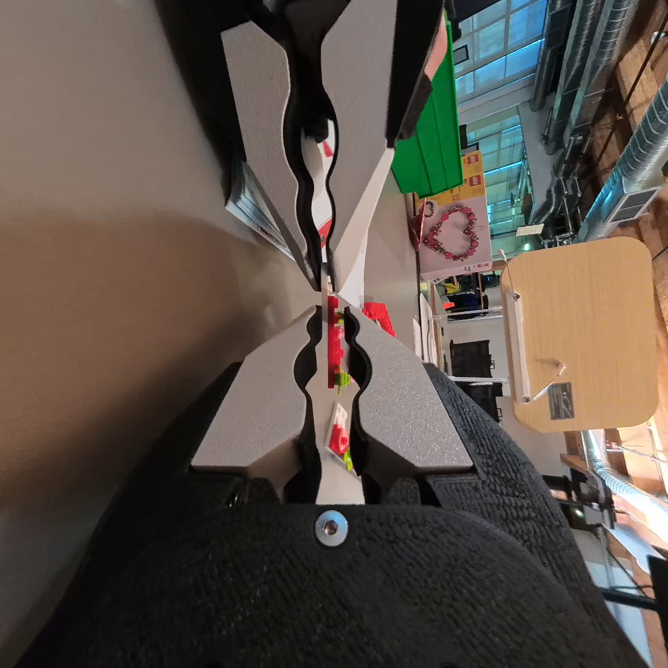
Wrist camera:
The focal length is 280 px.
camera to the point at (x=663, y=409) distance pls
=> Roughly 405.7 cm
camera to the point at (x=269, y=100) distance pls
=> Roughly 10.6 cm
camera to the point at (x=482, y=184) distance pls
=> Roughly 56.9 cm
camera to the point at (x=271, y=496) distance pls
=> Roughly 5.8 cm
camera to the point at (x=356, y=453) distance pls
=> Roughly 7.7 cm
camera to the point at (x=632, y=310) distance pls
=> Roughly 49.2 cm
